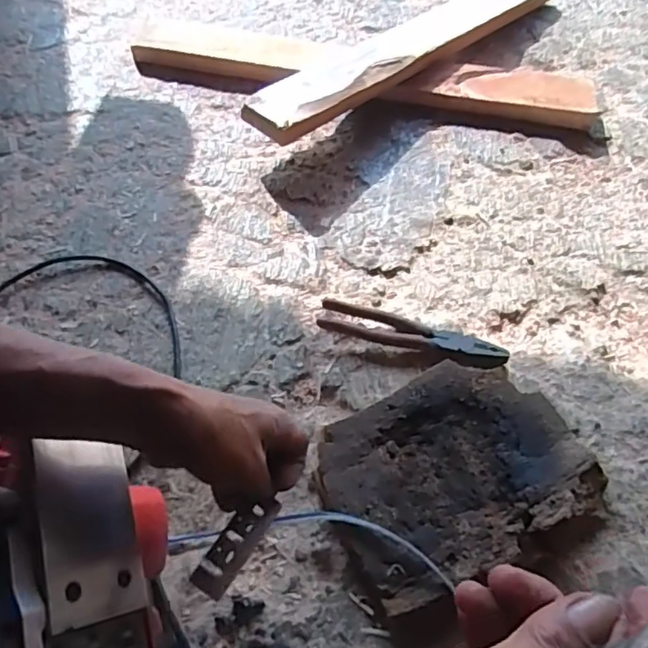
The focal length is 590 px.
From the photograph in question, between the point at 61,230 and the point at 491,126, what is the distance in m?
0.597

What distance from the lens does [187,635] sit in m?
0.472

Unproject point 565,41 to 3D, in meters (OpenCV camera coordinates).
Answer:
(0.405, -0.475, 0.960)

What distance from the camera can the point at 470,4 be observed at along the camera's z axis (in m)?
0.957

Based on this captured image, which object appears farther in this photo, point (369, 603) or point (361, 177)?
point (361, 177)

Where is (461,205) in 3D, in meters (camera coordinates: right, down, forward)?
(0.179, -0.155, 0.756)

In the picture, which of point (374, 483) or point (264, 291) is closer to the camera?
point (374, 483)

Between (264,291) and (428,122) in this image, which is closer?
(264,291)

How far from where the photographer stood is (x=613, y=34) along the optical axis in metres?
0.977

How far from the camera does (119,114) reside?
795mm

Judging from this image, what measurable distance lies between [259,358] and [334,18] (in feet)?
2.188

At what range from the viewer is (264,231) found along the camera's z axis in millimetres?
702

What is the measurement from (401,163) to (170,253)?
335mm

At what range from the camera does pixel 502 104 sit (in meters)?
0.826

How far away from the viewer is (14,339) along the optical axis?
33.5 centimetres

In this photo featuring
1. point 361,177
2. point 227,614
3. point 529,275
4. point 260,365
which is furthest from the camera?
point 361,177

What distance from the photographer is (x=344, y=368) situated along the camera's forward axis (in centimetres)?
60.4

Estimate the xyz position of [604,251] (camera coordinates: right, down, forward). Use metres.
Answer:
(0.350, -0.091, 0.732)

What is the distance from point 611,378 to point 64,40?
2.914 feet

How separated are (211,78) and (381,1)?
378 millimetres

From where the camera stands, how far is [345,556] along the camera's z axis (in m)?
0.509

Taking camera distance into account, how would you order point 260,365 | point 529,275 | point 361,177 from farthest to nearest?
point 361,177, point 529,275, point 260,365

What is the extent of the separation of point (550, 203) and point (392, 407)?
40.0cm
